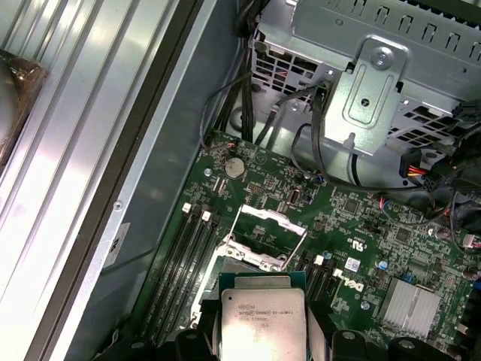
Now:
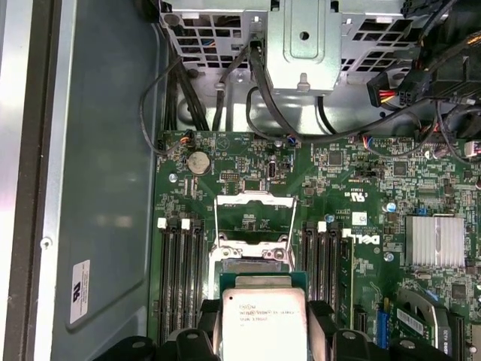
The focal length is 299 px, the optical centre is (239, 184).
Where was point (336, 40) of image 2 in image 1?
[390, 115]
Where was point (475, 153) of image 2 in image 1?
[472, 245]
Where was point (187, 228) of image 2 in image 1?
[206, 219]
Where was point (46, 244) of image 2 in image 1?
[118, 205]
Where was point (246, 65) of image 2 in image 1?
[305, 99]
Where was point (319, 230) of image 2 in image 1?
[315, 262]
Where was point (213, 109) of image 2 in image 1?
[262, 125]
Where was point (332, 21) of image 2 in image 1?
[392, 98]
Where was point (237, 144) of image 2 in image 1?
[272, 164]
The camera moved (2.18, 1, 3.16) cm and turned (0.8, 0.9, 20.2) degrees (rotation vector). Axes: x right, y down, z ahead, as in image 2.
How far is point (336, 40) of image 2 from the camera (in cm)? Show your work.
Match in image 1: (390, 115)
Lens distortion: small
Without the rotation = (390, 115) rotated by (-0.8, -0.9, -20.2) degrees = (352, 73)
Disparity in y = 73 − 40 = 33 px
Pixels from centre = 73 − 184 = -111 px
Depth = (focal length × move down − pixels from centre × move ahead) ÷ disparity = (299 × 1 − (-111) × 3.16) ÷ 33 = (299 − (-350.76)) ÷ 33 = 649.76 ÷ 33 = 19.7 cm
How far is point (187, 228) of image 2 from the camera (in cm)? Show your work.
Match in image 1: (206, 219)
Lens distortion: small
Without the rotation = (206, 219) rotated by (-0.8, -0.9, -20.2) degrees = (216, 233)
Disparity in x = 216 − 187 = 29 px
Pixels from centre = 216 − 239 = -23 px
Depth = (focal length × move right − pixels from centre × move ahead) ÷ disparity = (299 × 2.18 − (-23) × 3.16) ÷ 29 = (651.82 − (-72.68)) ÷ 29 = 724.5 ÷ 29 = 25.0 cm
